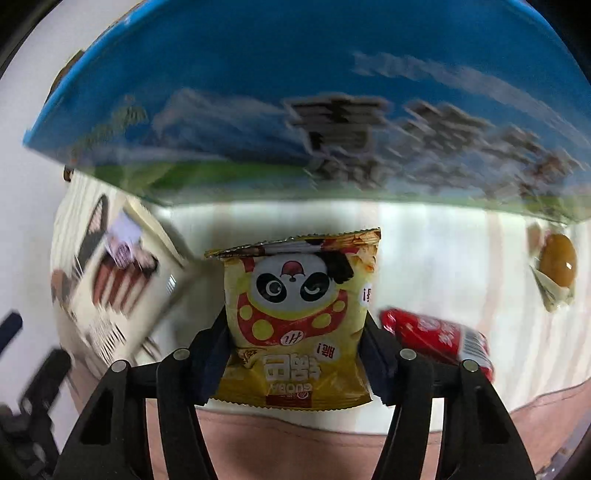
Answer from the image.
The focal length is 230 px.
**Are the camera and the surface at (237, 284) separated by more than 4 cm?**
Yes.

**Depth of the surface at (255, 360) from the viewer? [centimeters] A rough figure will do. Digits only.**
9

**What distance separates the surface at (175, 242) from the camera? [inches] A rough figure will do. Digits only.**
5

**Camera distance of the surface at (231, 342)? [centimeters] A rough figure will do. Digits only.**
9

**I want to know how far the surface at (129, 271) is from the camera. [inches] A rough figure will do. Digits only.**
4

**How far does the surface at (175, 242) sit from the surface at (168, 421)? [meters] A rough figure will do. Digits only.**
0.10

